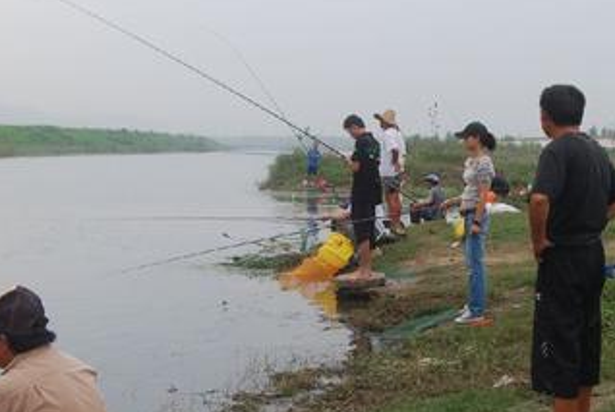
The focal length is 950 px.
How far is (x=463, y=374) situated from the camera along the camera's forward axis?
23.8 feet

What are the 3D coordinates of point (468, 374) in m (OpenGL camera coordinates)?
(1.23, -1.28, -7.25)

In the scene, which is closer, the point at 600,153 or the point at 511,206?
the point at 600,153

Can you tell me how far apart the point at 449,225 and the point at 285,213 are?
782cm

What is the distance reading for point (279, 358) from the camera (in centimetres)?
873

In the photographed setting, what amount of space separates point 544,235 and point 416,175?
2167 centimetres

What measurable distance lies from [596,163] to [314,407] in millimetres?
3027

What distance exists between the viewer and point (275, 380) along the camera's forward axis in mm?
7850

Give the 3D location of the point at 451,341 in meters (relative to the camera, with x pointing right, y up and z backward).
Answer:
(1.25, -1.18, -8.28)

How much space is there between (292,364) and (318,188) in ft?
67.5

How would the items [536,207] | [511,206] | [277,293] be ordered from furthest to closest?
[511,206]
[277,293]
[536,207]

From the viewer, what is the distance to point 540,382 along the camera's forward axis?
503cm

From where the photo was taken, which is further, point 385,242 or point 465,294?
point 385,242

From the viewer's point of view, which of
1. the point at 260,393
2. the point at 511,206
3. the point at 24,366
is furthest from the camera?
the point at 511,206

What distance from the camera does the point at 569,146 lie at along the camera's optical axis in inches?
193

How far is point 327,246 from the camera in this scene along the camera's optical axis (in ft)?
39.9

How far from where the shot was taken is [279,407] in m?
7.13

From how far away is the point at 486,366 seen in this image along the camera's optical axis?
735cm

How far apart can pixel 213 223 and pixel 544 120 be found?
57.7ft

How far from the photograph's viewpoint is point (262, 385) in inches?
306

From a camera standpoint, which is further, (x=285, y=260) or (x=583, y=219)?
(x=285, y=260)

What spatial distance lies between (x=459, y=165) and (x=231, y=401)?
2167 centimetres

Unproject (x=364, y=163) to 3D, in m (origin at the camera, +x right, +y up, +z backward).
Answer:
(0.68, 0.51, -11.30)
